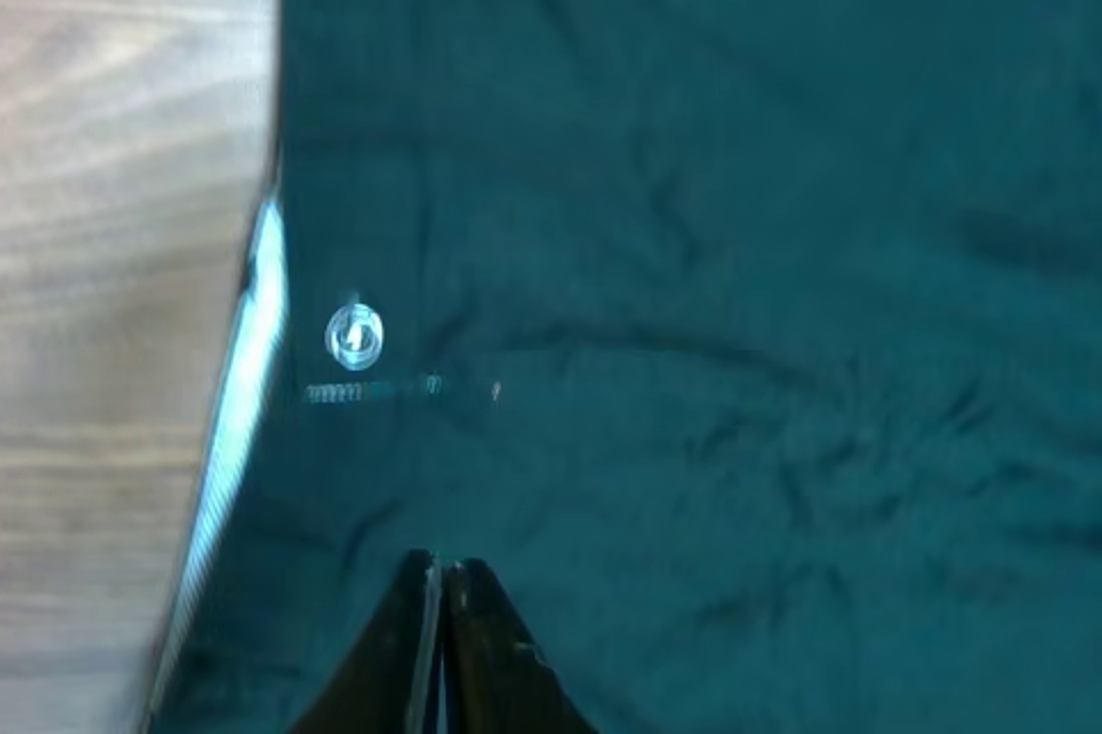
Q: the silver button near (357,330), width
A: About 0.8 in
